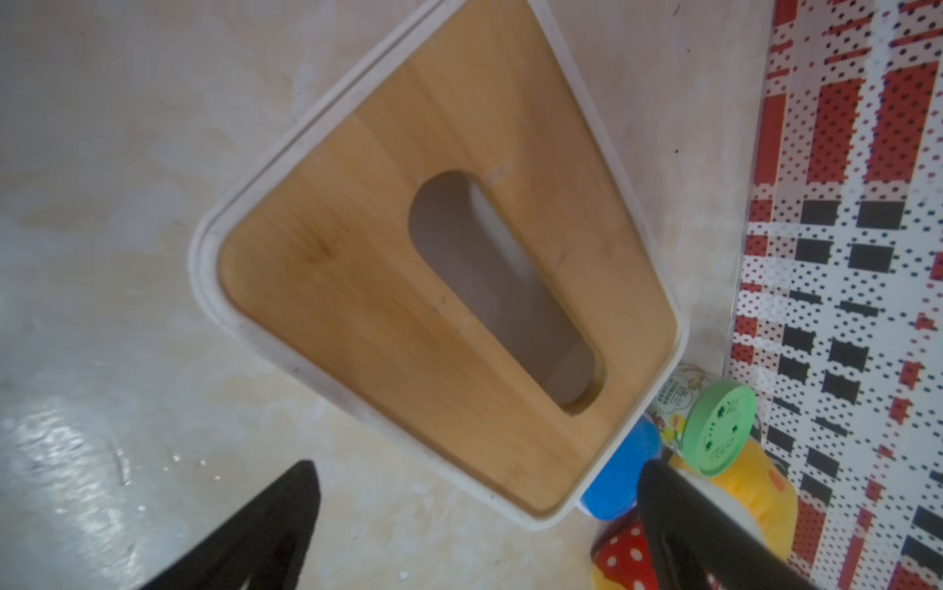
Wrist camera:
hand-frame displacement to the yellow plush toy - 20.9 cm right; 14.6 cm down; 10.1 cm forward
